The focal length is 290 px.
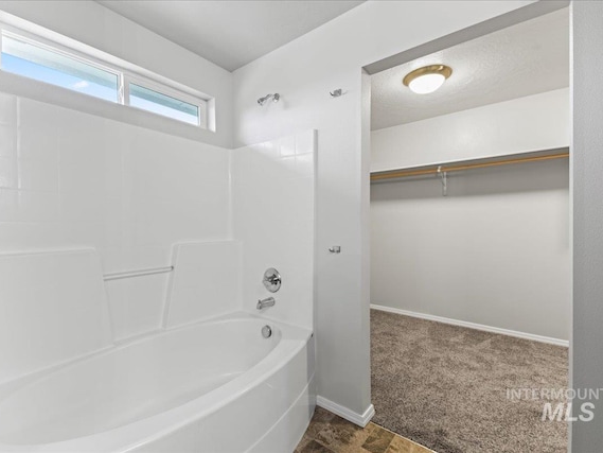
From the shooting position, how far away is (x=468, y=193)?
10.6 ft

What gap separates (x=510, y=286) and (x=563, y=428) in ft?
5.16

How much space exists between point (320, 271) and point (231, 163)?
1.21 m

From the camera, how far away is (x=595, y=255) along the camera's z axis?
1114mm

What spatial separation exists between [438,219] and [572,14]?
8.02ft

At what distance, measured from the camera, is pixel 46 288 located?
1.43m

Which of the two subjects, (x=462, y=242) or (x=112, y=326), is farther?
(x=462, y=242)

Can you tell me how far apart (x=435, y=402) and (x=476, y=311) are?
1.68 metres

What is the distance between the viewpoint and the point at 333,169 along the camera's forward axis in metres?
1.84

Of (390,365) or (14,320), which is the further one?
(390,365)

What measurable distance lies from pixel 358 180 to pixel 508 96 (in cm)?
214

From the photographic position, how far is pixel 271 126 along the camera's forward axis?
7.15 ft

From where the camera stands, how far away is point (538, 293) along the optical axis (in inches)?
112

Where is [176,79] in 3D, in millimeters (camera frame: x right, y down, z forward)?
(-920, -1084, 2098)

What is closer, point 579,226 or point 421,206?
point 579,226

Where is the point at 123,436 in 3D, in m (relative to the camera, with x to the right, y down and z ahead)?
(-0.58, 0.69, 0.93)

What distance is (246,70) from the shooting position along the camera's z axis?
2356mm

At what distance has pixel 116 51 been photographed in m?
1.78

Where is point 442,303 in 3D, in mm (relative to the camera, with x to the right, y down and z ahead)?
(1662, 912, 3400)

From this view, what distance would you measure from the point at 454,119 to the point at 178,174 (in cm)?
289

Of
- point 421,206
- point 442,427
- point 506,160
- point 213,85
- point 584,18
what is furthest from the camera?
point 421,206

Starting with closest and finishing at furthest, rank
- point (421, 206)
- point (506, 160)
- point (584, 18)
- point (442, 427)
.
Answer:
point (584, 18) → point (442, 427) → point (506, 160) → point (421, 206)

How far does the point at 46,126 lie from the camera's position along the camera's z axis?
147 cm
